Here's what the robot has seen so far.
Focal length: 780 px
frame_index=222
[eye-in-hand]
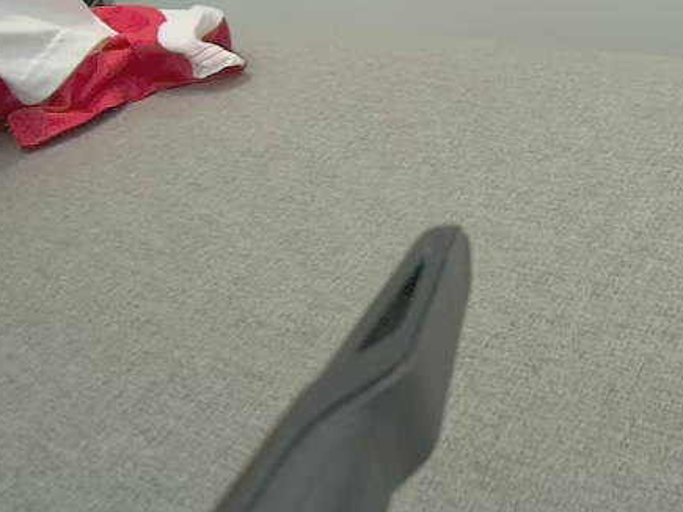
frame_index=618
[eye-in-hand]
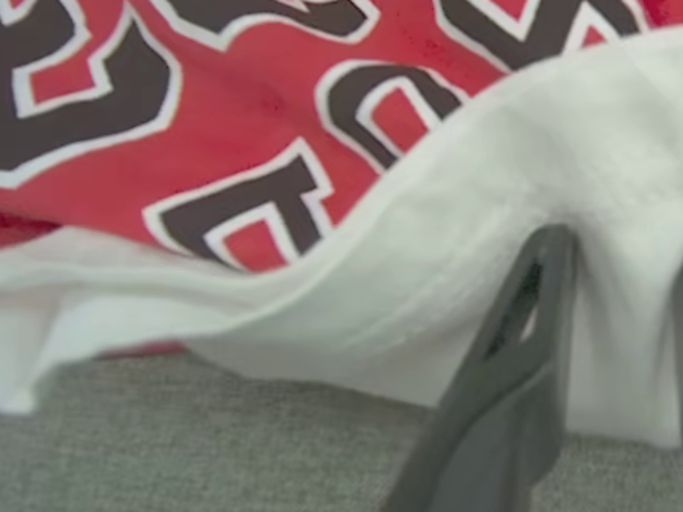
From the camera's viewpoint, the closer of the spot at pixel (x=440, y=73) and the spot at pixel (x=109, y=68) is the spot at pixel (x=440, y=73).
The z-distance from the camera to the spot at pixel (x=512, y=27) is 113 mm.
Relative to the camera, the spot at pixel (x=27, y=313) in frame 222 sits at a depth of 353 mm.
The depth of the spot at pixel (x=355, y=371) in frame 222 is 87 mm.
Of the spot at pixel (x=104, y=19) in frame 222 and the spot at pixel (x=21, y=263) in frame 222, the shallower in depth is the spot at pixel (x=21, y=263) in frame 222.
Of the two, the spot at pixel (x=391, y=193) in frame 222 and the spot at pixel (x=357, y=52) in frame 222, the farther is the spot at pixel (x=357, y=52) in frame 222.
